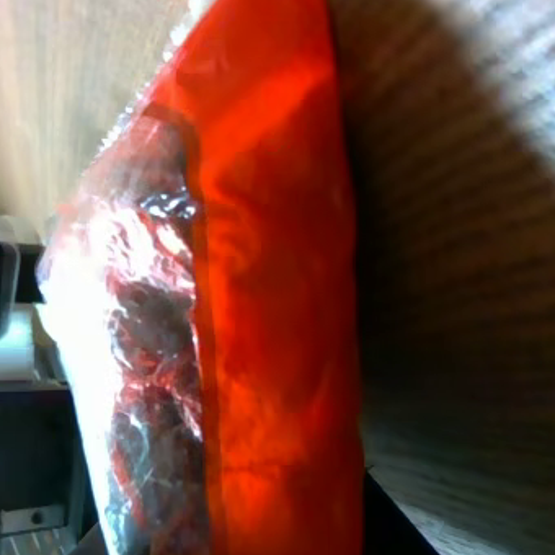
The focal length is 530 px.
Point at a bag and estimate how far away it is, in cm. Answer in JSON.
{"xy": [198, 278], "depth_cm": 6.0}
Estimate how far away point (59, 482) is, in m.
0.202
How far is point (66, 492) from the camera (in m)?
0.204
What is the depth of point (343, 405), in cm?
6.6
